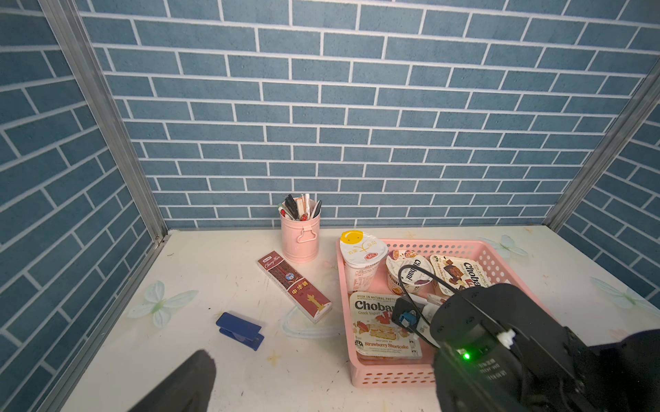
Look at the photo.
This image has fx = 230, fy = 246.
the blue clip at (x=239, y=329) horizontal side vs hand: left
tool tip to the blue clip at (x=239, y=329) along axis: 20.8 centimetres
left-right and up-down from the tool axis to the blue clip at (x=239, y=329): 14.1 centimetres left, 24.2 centimetres down
